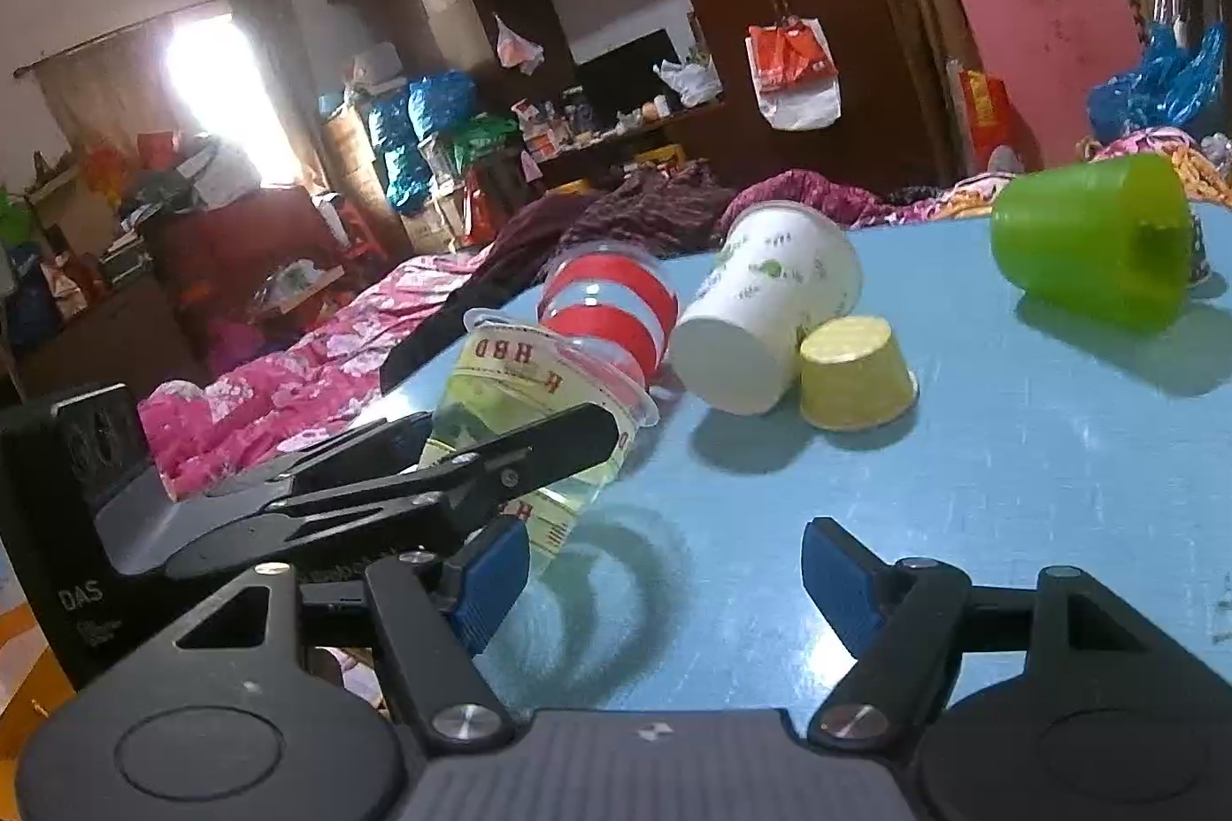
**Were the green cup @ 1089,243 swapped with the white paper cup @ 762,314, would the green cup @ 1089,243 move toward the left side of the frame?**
yes

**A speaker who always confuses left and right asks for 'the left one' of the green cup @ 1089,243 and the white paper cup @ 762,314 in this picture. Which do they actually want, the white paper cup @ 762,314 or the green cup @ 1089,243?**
the green cup

